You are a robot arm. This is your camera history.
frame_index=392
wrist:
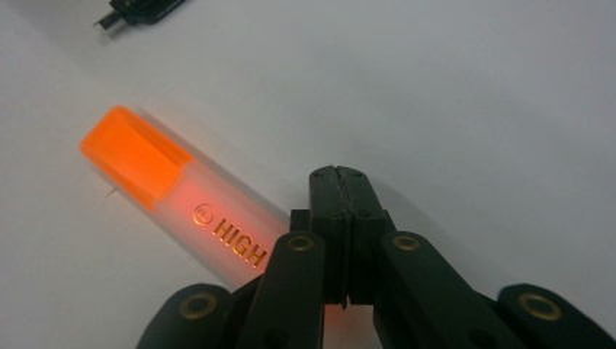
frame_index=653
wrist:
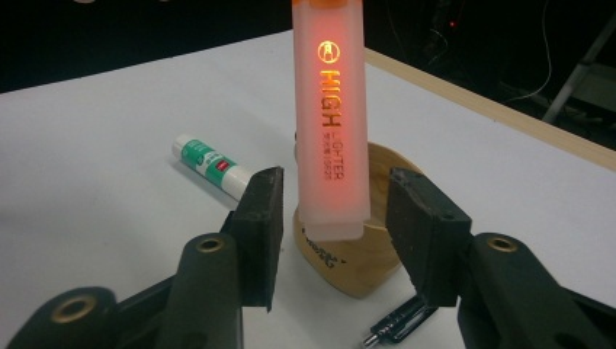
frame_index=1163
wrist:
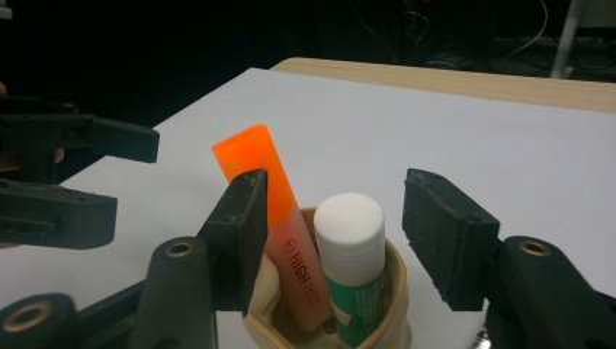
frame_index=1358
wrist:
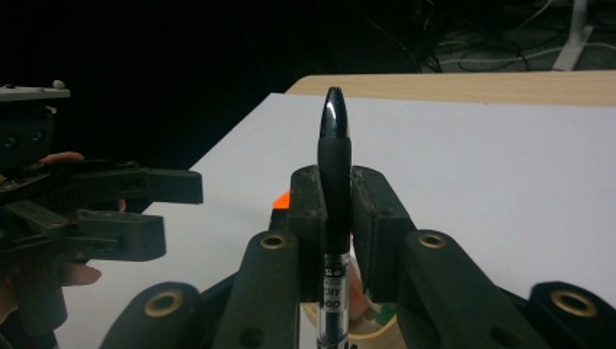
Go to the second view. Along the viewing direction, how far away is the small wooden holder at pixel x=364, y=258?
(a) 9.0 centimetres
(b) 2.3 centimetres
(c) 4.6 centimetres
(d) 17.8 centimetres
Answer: (d) 17.8 centimetres
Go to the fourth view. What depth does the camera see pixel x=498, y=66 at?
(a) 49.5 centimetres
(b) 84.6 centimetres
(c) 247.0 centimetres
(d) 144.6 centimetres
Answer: (d) 144.6 centimetres
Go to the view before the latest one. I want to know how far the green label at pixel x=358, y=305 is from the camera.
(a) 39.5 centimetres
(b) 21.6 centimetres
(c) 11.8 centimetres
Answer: (c) 11.8 centimetres
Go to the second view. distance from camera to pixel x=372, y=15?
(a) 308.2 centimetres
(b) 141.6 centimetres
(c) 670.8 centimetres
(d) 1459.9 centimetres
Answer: (b) 141.6 centimetres
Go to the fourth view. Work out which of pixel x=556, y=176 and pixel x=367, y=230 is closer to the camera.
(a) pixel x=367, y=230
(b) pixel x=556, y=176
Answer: (a) pixel x=367, y=230
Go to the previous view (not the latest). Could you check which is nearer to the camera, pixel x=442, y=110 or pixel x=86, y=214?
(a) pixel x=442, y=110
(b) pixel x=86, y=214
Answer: (b) pixel x=86, y=214
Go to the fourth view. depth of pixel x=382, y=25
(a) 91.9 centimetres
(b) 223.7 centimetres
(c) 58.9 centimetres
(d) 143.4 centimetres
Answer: (d) 143.4 centimetres
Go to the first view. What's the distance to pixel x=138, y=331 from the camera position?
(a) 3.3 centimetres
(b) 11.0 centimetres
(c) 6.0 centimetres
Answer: (b) 11.0 centimetres
